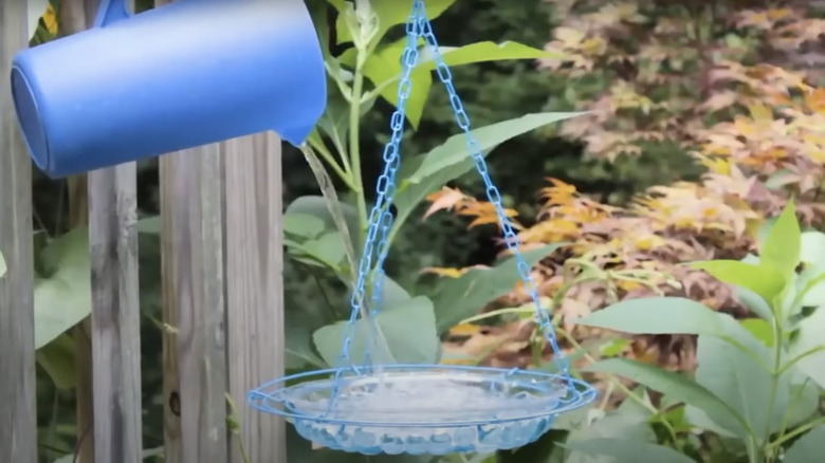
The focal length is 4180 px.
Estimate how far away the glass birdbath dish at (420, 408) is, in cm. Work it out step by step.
Edge pixels: (248, 399), (592, 399)
Physical span: about 27.7 cm
Span in pixels = 592 - 248 = 344 px
Distance = focal length * physical span / span in pixels = 4180 * 27.7 / 344 = 336.6 cm
